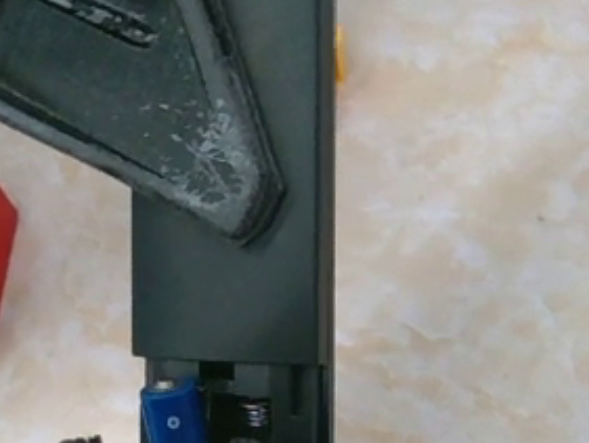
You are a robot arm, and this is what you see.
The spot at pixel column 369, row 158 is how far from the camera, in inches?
Around 21.3 in
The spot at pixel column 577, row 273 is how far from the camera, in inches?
Around 18.7 in
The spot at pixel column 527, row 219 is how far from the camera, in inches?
Around 19.6 in
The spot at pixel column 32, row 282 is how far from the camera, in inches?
Around 20.8 in
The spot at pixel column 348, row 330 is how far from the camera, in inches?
Around 18.8 in
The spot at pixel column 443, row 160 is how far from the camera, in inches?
Around 20.9 in
